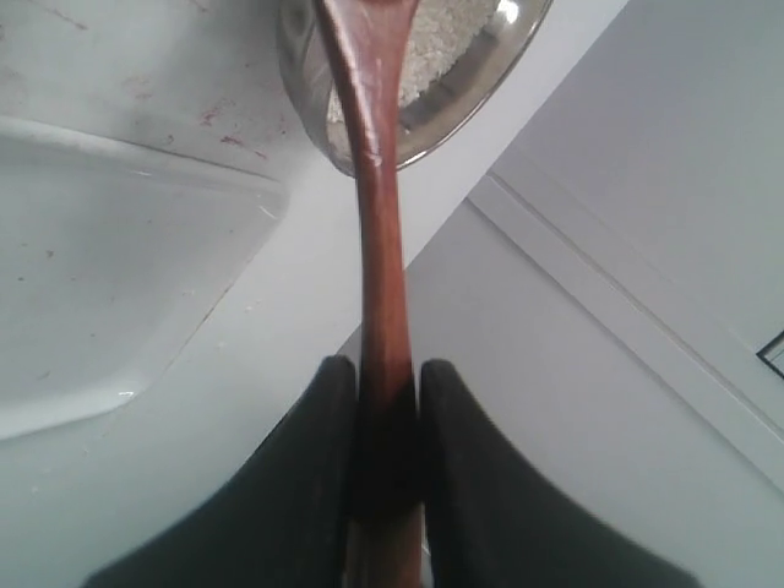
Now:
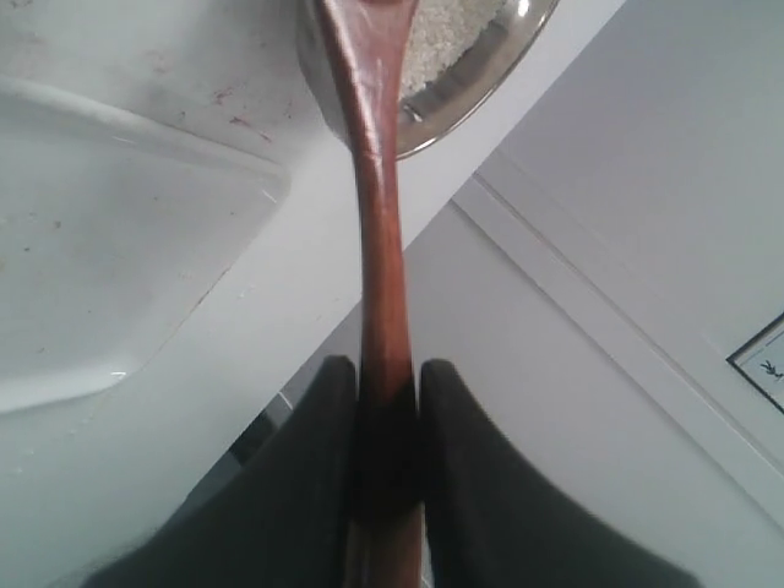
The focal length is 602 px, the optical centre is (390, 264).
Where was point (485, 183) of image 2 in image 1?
[501, 180]
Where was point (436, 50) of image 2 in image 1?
[427, 60]
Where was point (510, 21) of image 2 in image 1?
[500, 29]
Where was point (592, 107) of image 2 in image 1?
[608, 100]
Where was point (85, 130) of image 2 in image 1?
[70, 160]
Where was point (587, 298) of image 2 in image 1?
[609, 295]
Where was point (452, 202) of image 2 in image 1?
[467, 202]
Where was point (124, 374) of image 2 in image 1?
[132, 393]
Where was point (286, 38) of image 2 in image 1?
[272, 56]
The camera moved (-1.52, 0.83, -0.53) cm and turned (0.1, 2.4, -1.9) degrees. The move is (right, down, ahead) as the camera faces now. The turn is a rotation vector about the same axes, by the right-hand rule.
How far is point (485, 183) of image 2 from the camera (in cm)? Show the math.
Match in image 1: (501, 180)
Lens distortion: small
Without the rotation = (501, 180) rotated by (-0.1, -2.4, 1.9) degrees = (478, 185)
Disparity in x = 478 - 485 = -7 px, too small to triangulate
Depth ≈ 113.1 cm
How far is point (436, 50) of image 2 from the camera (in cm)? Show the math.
Match in image 1: (427, 60)
Lens distortion: small
Without the rotation = (427, 60) rotated by (-0.1, -2.4, 1.9) degrees = (408, 62)
Disparity in x = 408 - 436 = -28 px
Pixels from centre = 408 - 390 = 18 px
Depth = (focal length × move right - pixels from centre × move ahead) / disparity = (602 × (-1.52) - 18 × (-0.53)) / (-28) = (-915.04 - (-9.54)) / (-28) = -905.5 / (-28) = 32.3 cm
